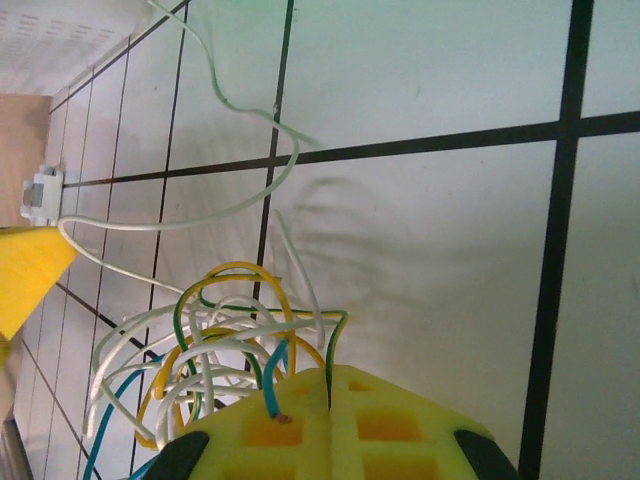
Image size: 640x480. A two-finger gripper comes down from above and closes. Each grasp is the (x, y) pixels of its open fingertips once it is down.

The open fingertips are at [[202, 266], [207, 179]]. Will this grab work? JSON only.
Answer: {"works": true}

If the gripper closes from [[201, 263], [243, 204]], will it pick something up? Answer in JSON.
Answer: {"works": false, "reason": "misses"}

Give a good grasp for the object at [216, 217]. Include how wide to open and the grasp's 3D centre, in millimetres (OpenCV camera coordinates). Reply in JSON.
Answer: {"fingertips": [[191, 246], [227, 189]], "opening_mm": 37, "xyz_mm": [-49, -11, 174]}

